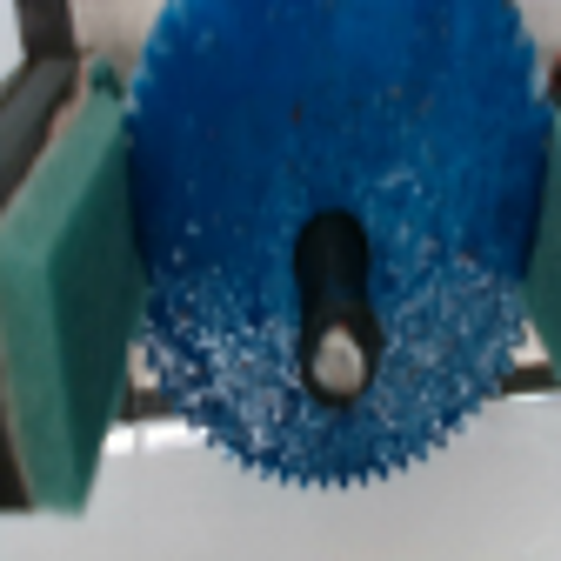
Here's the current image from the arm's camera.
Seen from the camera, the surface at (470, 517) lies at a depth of 251 millimeters.
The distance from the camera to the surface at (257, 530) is 255 millimeters.
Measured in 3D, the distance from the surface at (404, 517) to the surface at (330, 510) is 40 millimeters.
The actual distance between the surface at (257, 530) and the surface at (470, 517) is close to 117 millimeters.
